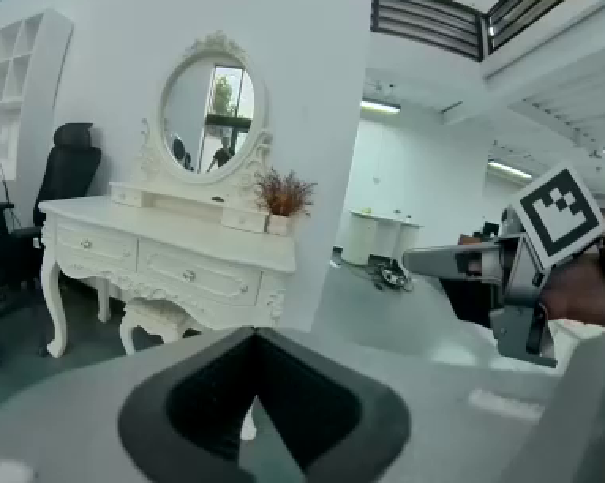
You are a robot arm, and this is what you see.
Q: From the surface at (368, 283), how far is the surface at (390, 40) in cm? No need to be exact.
A: Just about 282 cm.
Q: the camera and the surface at (98, 152) less than 200 cm apart?
A: yes
Q: What's the z-distance of the surface at (353, 41) from the camera in cm? No need to be exact.
A: Roughly 88 cm.
Q: hey which is further back, the surface at (390, 40) or the surface at (109, 128)
A: The surface at (390, 40) is further away.
Q: How far away does the surface at (444, 256) sit from the point where this was shot in cm? No need to be exact.
A: Around 22 cm.
Q: Of the surface at (340, 215) and the surface at (368, 283), which sits deeper in the scene?
A: the surface at (368, 283)
